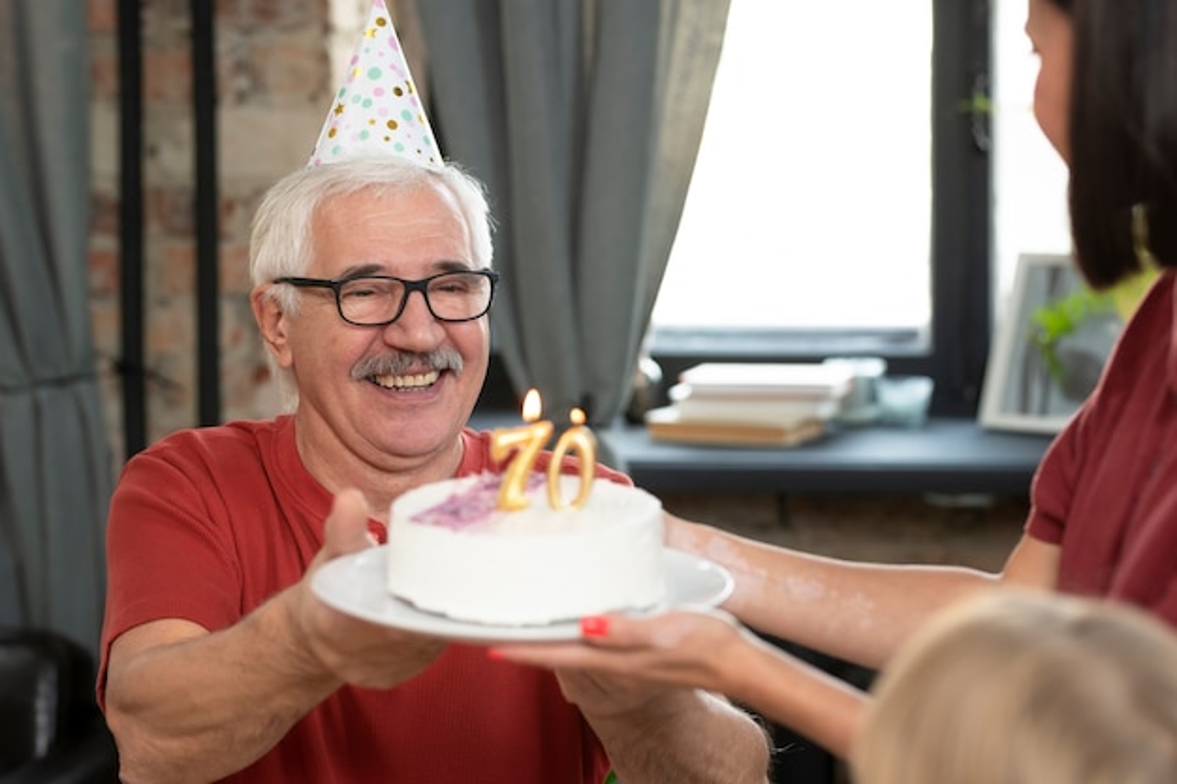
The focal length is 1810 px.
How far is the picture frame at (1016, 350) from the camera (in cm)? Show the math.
Edge pixels: (1069, 255), (1016, 431)
Physical span: about 34.0 cm
Apparent span = sqrt((1069 - 1016)^2 + (431 - 255)^2) = 184 px
Depth = focal length * physical span / apparent span = 1810 * 34.0 / 184 = 334.5 cm
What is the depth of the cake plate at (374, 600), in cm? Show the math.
Edge pixels: (312, 590), (732, 592)
Physical span: about 33.2 cm
Apparent span = sqrt((732 - 312)^2 + (592 - 590)^2) = 420 px
Depth = focal length * physical span / apparent span = 1810 * 33.2 / 420 = 143.1 cm
